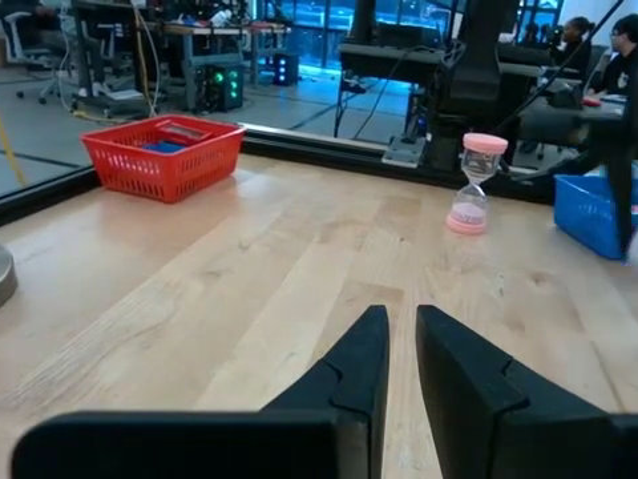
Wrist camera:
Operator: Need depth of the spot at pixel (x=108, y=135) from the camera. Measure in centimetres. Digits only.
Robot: 48.8
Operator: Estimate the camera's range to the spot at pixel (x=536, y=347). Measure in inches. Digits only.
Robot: 11.2
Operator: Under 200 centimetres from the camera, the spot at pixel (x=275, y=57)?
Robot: no
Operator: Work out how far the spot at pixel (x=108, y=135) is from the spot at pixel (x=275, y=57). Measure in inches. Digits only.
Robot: 192.1
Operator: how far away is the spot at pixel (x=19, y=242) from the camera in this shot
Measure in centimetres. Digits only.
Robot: 37.0
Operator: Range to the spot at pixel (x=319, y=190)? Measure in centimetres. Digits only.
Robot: 52.9
